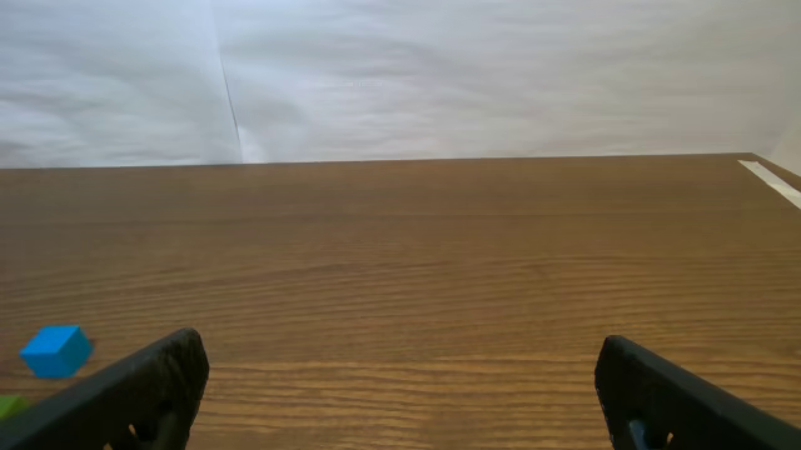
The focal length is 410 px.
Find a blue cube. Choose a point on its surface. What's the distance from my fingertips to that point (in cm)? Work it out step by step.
Where the fingertips would meet: pixel (399, 355), depth ≈ 9.9 cm
Blue cube: pixel (56, 350), depth ≈ 29.2 cm
Ahead = object depth - fingertip depth = 29.2 - 9.9 = 19.3 cm
Right of the fingertips ≈ -24.5 cm
Down from the fingertips ≈ 5.7 cm
Straight-line distance = sqrt(ahead^2 + right^2 + down^2) = sqrt(19.3^2 + (-24.5)^2 + 5.7^2) = 31.7 cm
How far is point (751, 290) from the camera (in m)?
0.376
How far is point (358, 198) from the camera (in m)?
0.537
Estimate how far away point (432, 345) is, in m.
0.327
